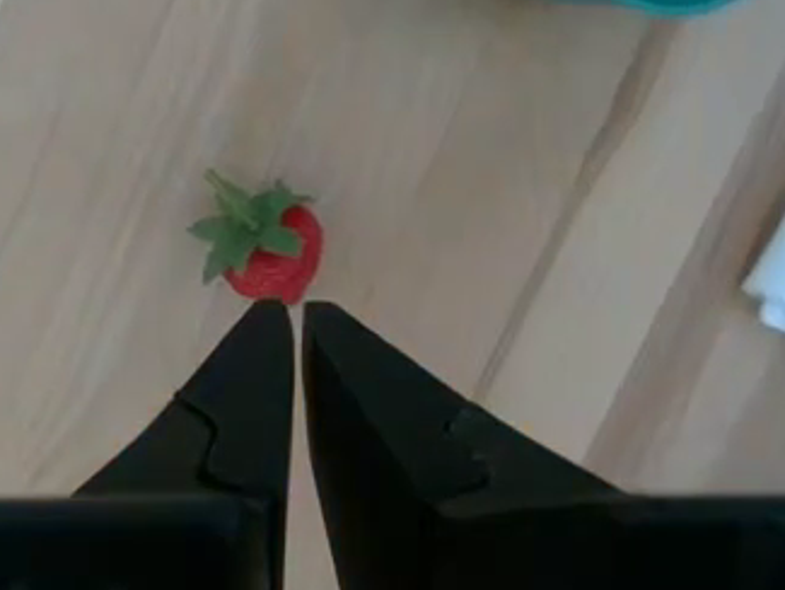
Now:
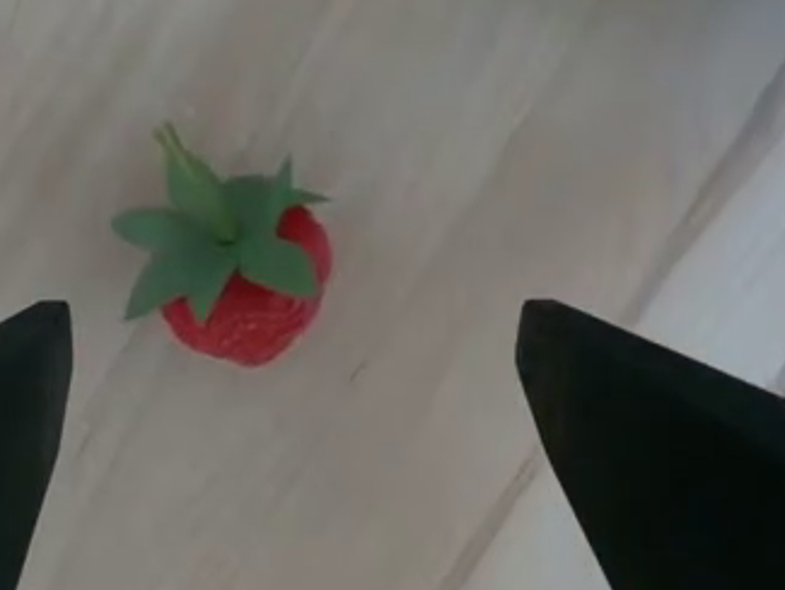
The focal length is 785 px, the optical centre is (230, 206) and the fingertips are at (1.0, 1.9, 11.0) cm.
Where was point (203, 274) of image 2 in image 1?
[240, 252]
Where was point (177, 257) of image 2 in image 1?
[227, 244]
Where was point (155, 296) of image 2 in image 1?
[217, 268]
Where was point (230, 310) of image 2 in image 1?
[256, 271]
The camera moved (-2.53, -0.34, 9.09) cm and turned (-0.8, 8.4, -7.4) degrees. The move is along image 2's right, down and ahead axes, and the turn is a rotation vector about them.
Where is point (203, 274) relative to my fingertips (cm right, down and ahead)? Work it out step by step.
Match in image 1: (240, 252)
Lens distortion: small
Without the rotation = (240, 252) rotated by (0.8, -8.4, 7.4) degrees = (119, 235)
Disparity in x = 119 - 203 = -84 px
Pixels from centre = 119 - 230 = -111 px
Depth = (focal length × move right - pixels from centre × move ahead) / disparity = (785 × (-2.53) - (-111) × 9.09) / (-84) = (-1986.05 - (-1008.99)) / (-84) = -977.06 / (-84) = 11.6 cm
Right of the camera = (x - centre x) × depth / focal length = (203 - 230) × 11.6 / 785 = -0.4 cm
Down from the camera = (y - centre y) × depth / focal length = (274 - 206) × 11.6 / 785 = 1.0 cm
Offset = (right, down, depth) - fingertips = (-0.4, 1.0, 11.6) - (1.0, 1.9, 11.0) = (-1.4, -0.9, 0.6) cm
Between the fingers? maybe
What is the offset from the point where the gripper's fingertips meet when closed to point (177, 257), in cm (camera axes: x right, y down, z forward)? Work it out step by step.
Match in image 1: (227, 244)
Lens distortion: small
Without the rotation = (227, 244) rotated by (0.8, -8.4, 7.4) degrees = (107, 225)
Disparity in x = 107 - 177 = -70 px
Pixels from centre = 107 - 230 = -123 px
Depth = (focal length × move right - pixels from centre × move ahead) / disparity = (785 × (-2.53) - (-123) × 9.09) / (-70) = (-1986.05 - (-1118.07)) / (-70) = -867.98 / (-70) = 12.4 cm
Right of the camera = (x - centre x) × depth / focal length = (177 - 230) × 12.4 / 785 = -0.8 cm
Down from the camera = (y - centre y) × depth / focal length = (257 - 206) × 12.4 / 785 = 0.8 cm
Offset = (right, down, depth) - fingertips = (-0.8, 0.8, 12.4) - (1.0, 1.9, 11.0) = (-1.8, -1.1, 1.4) cm
Between the fingers? no
